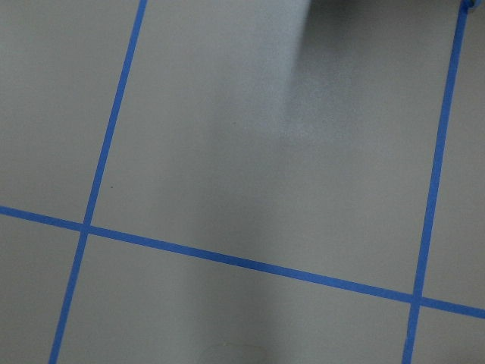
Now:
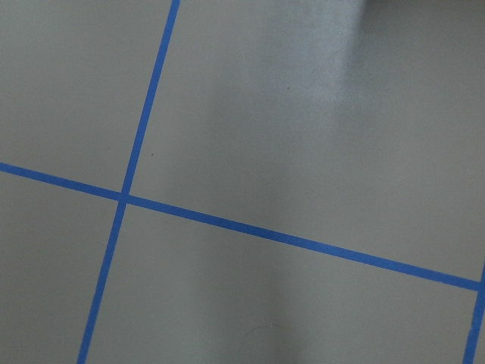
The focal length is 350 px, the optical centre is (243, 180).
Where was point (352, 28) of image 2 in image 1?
[289, 68]
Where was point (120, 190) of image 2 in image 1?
[81, 221]
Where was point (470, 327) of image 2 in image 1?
[406, 337]
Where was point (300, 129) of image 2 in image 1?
[246, 160]
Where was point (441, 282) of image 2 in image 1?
[378, 296]
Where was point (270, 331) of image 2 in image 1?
[224, 349]
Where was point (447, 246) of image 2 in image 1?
[381, 262]
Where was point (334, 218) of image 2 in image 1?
[279, 241]
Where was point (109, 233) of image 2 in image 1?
[72, 263]
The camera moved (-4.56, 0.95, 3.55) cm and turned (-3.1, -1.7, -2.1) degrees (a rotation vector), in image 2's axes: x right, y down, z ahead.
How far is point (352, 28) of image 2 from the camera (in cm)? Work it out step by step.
Same point in image 1: (289, 68)
Lens distortion: small
Corrected for the turn = (289, 68) rotated by (3.1, 1.7, 2.1) degrees = (305, 48)
Disparity in x = 305 - 352 = -47 px
Pixels from centre = 305 - 243 = 62 px
Depth = (focal length * move right - pixels from centre * move ahead) / disparity = (350 * (-4.56) - 62 * 3.55) / (-47) = (-1596 - 220.1) / (-47) = -1816.1 / (-47) = 38.6 cm
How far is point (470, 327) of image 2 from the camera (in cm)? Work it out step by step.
Same point in image 1: (406, 337)
Lens distortion: small
Corrected for the turn = (406, 337) rotated by (3.1, 1.7, 2.1) degrees = (409, 323)
Disparity in x = 409 - 470 = -61 px
Pixels from centre = 409 - 243 = 166 px
Depth = (focal length * move right - pixels from centre * move ahead) / disparity = (350 * (-4.56) - 166 * 3.55) / (-61) = (-1596 - 589.3) / (-61) = -2185.3 / (-61) = 35.8 cm
